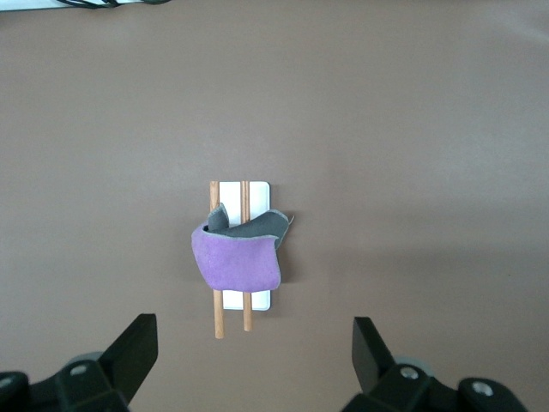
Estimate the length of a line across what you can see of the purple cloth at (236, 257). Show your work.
Actual span ~ 12.9 cm
Endpoints: (194, 254), (276, 260)
Span in the image = sqrt((276 - 194)**2 + (260 - 254)**2) = 82 px
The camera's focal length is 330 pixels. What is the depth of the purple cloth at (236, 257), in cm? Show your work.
Distance from the camera = focal length * actual span / span in the image = 330 * 12.9 / 82 = 51.9 cm
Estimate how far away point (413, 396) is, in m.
0.094
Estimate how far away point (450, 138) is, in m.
0.576
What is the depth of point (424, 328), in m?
0.600
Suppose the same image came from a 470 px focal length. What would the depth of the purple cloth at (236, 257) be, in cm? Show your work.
Distance from the camera = focal length * actual span / span in the image = 470 * 12.9 / 82 = 73.9 cm
